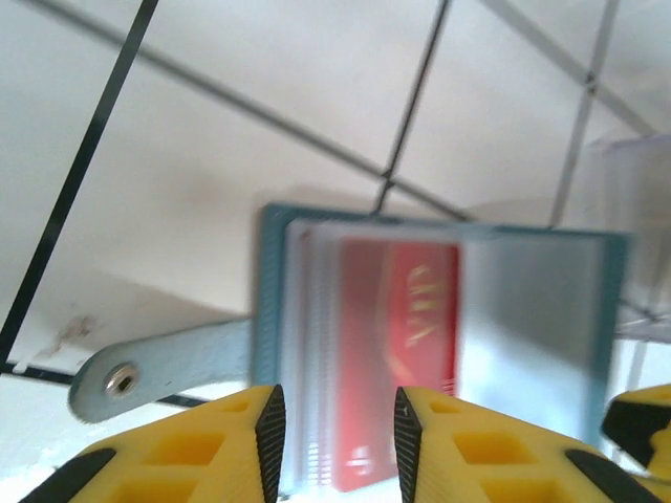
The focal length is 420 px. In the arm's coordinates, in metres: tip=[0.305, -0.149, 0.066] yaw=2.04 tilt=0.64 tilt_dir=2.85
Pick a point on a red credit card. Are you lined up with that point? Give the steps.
Red credit card: pixel (399, 287)
Spot straight below the gripper: (268, 353)
Gap right in the image: about 0.046 m
Gap up in the image: about 0.022 m
Image right, in the arm's axes = (cos(yaw), sin(yaw)) = (cos(2.04), sin(2.04)) = (-0.452, 0.892)
Image up, in the arm's axes = (-sin(yaw), cos(yaw)) = (-0.892, -0.452)
Move = gap right * image right + gap up * image up = 0.046 * (-0.452, 0.892) + 0.022 * (-0.892, -0.452) = (-0.040, 0.031) m
Target = tip + move = (0.305, -0.149) + (-0.040, 0.031) = (0.265, -0.118) m
Distance to move = sqrt((-0.040)^2 + 0.031^2) = 0.051 m
Lined up (within 0.02 m)? 0.051 >= 0.02, so no
